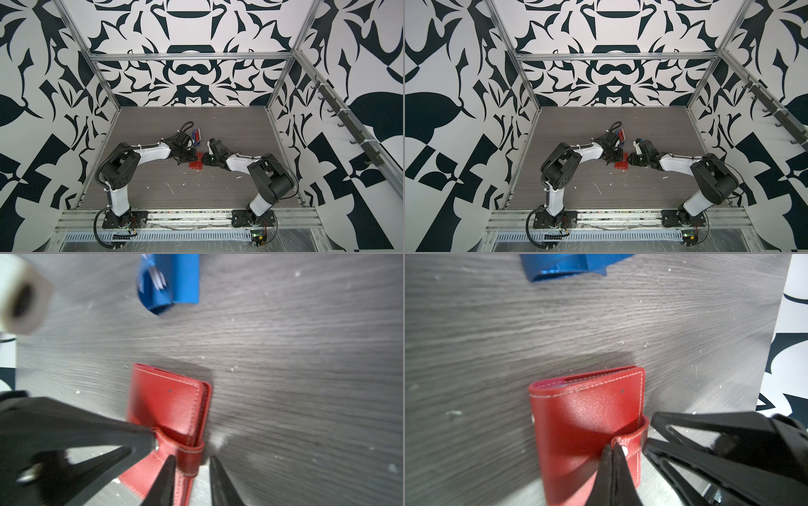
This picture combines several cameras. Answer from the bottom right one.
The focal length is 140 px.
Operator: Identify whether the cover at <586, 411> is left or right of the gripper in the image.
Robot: left
